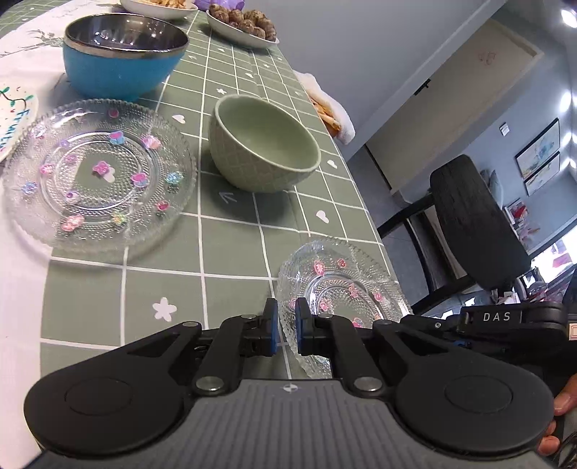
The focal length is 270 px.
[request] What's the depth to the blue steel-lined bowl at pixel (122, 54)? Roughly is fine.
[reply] 13 centimeters.
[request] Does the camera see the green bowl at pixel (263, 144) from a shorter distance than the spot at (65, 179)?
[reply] No.
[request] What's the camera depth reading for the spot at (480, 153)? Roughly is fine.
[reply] 187 centimeters.
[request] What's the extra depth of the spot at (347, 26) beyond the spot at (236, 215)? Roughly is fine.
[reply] 64 centimeters.
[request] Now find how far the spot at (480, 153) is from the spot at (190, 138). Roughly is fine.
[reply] 254 centimeters.
